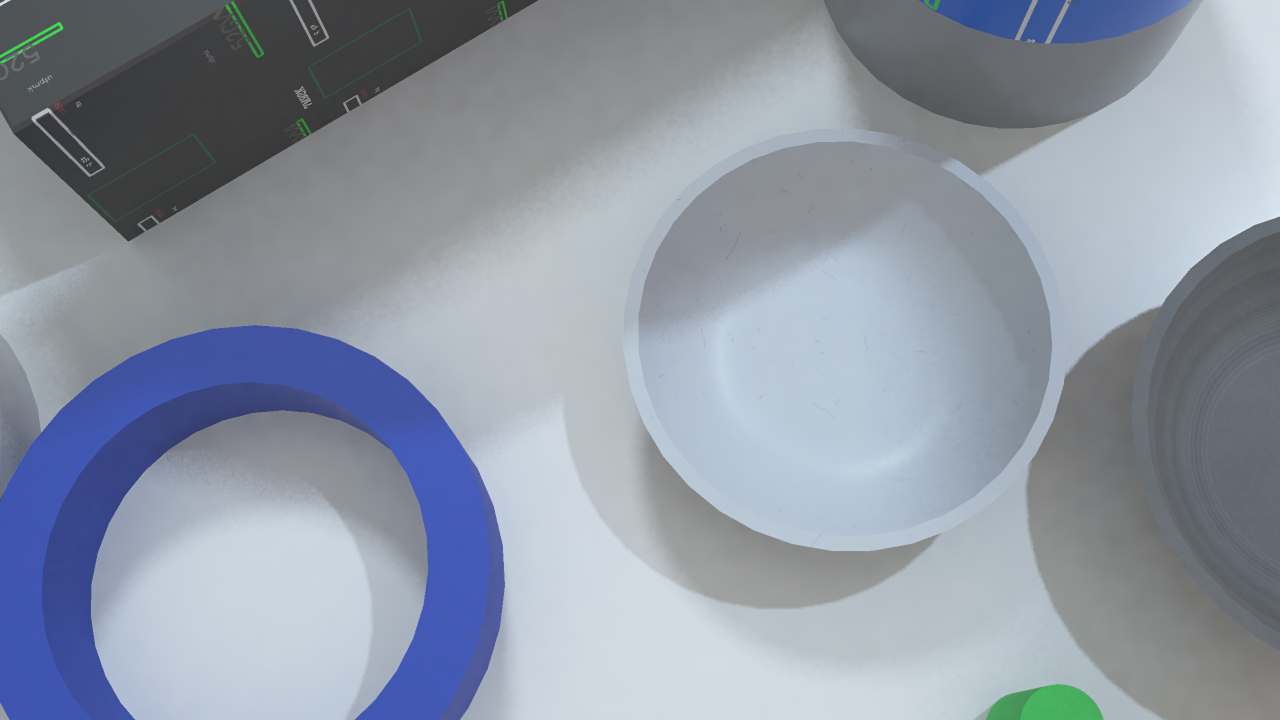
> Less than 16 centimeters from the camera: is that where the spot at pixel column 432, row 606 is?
No
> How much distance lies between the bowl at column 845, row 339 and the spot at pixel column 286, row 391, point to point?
Approximately 11.9 centimeters
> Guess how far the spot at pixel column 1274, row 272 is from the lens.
Approximately 29.6 centimeters
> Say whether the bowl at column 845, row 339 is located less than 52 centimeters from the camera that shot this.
Yes
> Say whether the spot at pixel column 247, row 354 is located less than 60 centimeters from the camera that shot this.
Yes
